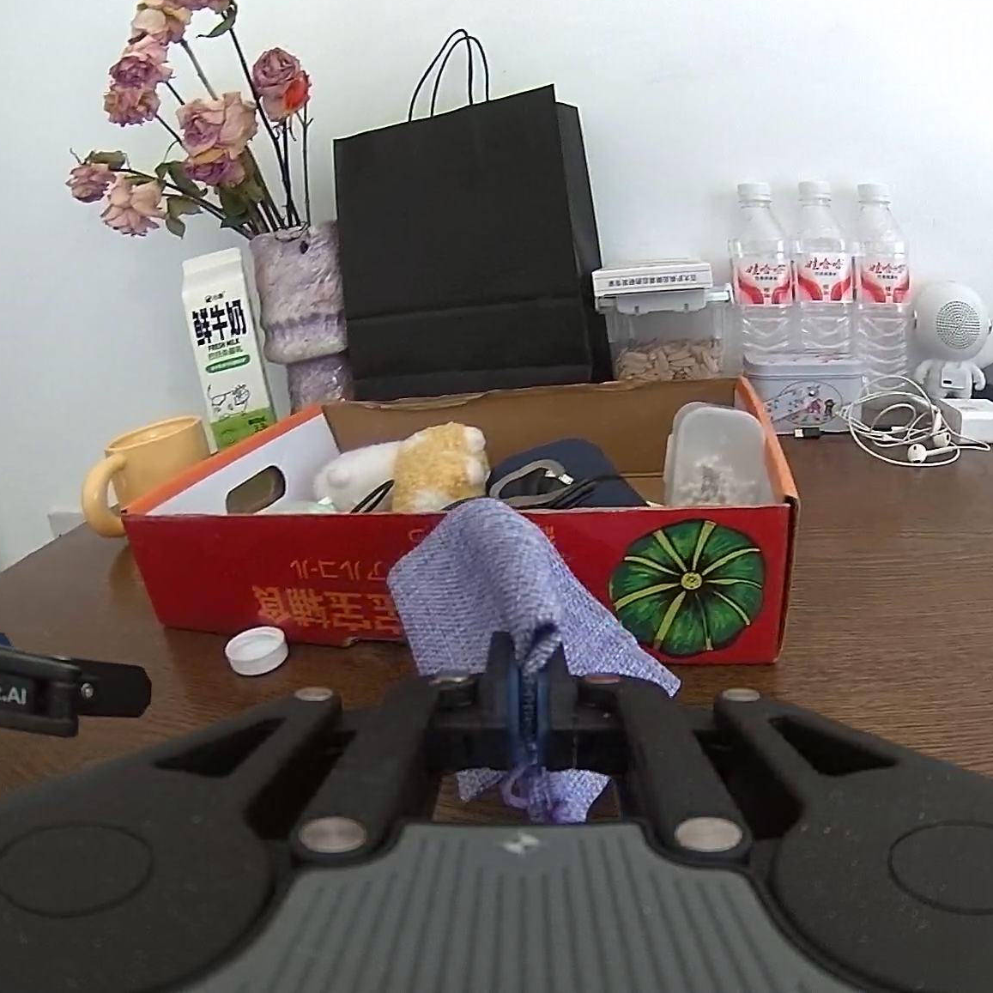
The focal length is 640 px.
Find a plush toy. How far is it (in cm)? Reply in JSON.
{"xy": [444, 463], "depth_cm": 36.6}
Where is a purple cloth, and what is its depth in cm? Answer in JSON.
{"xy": [487, 572], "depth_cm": 17.4}
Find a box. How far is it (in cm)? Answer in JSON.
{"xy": [220, 568], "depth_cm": 28.6}
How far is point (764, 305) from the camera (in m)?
0.562
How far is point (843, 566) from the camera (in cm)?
30.4
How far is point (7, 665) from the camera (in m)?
0.119
